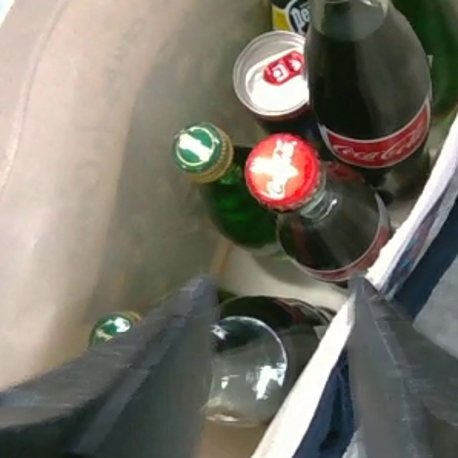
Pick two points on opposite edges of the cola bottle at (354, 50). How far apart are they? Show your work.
Actual span ~ 4.8 cm
Edges: (305, 58), (418, 42)
Span in pixels = sqrt((418 - 305)**2 + (58 - 42)**2) = 114 px
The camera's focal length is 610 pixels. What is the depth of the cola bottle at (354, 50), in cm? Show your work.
Distance from the camera = focal length * actual span / span in pixels = 610 * 4.8 / 114 = 25.7 cm
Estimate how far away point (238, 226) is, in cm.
36.7
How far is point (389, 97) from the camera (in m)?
0.262
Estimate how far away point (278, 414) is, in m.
0.247
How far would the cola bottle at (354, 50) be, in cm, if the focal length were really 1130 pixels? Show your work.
Distance from the camera = focal length * actual span / span in pixels = 1130 * 4.8 / 114 = 47.6 cm
